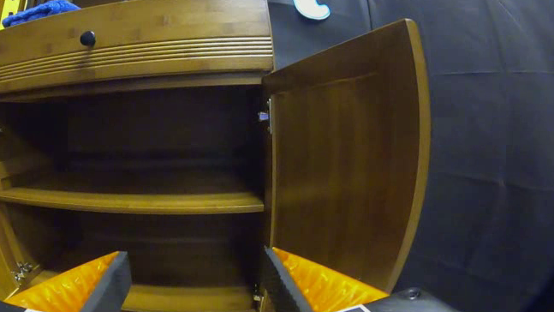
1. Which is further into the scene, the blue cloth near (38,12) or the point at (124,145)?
point at (124,145)
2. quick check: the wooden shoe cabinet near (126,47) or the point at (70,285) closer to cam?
point at (70,285)
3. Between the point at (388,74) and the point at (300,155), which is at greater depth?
point at (300,155)
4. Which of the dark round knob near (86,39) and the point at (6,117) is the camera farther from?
point at (6,117)
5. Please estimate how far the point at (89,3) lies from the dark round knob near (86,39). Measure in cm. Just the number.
54.1
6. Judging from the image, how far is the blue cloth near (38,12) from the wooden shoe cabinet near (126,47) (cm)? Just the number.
24.8
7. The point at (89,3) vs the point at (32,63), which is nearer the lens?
point at (32,63)
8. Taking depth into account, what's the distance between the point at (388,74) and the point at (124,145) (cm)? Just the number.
75.4
